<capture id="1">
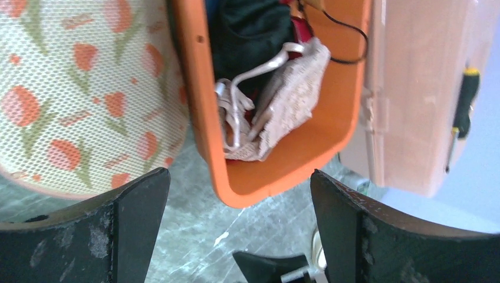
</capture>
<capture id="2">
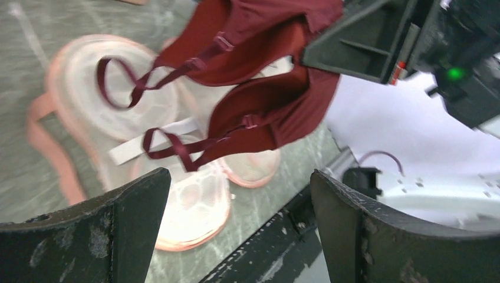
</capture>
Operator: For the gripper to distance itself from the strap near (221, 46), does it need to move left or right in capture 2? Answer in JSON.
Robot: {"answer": "right"}
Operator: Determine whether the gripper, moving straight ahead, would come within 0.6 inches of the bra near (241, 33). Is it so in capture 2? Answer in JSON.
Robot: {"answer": false}
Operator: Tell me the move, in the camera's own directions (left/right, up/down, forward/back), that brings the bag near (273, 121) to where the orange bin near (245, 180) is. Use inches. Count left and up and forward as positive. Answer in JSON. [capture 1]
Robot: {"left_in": 1.2, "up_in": -2.8, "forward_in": 1.1}
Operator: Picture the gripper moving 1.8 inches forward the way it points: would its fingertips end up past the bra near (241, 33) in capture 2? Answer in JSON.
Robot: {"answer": false}
